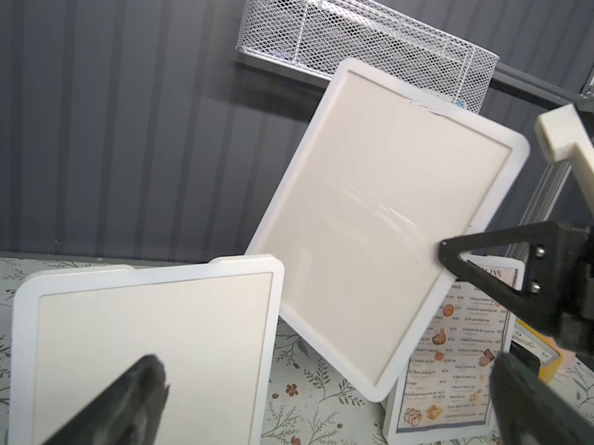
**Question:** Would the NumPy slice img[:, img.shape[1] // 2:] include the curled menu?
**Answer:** yes

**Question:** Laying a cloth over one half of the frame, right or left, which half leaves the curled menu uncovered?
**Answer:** left

